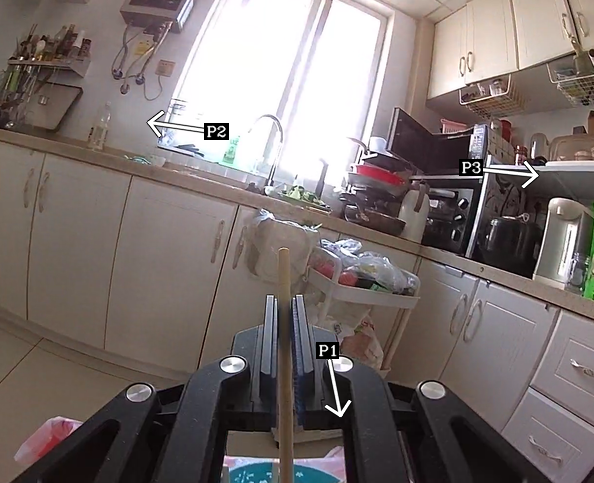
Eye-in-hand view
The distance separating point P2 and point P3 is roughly 1.773 metres.
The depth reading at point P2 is 1.306 metres.
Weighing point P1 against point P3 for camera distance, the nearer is point P1.
